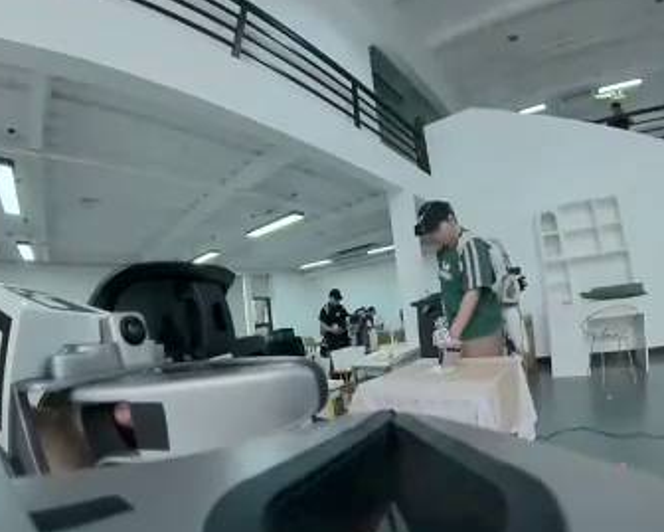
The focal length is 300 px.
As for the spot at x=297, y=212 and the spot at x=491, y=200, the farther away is the spot at x=297, y=212.
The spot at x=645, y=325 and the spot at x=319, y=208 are 4.04 m apart.
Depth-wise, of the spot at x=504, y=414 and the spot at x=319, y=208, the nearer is the spot at x=504, y=414.
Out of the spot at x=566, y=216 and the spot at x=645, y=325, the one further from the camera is the spot at x=566, y=216.
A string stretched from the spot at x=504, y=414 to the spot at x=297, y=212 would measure 3.13 m.
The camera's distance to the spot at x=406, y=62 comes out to 3.80 m.
